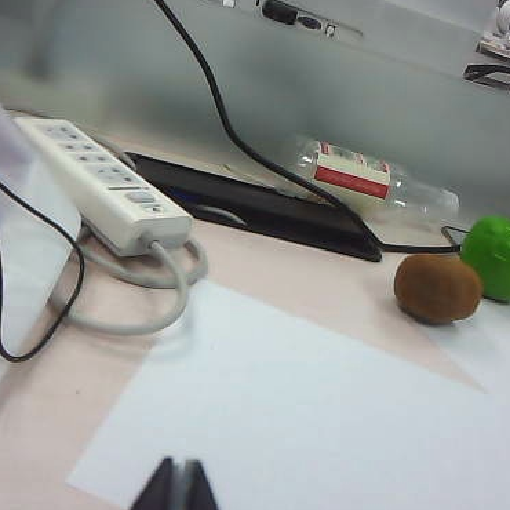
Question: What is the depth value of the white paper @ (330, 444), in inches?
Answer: It's roughly 14.2 in from the lens.

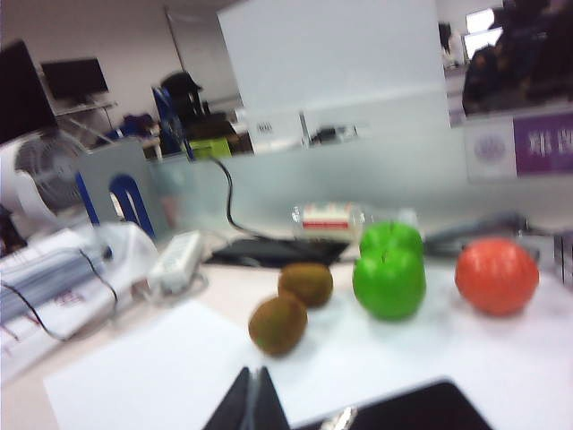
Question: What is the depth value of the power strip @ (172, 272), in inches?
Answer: It's roughly 24.9 in from the lens.

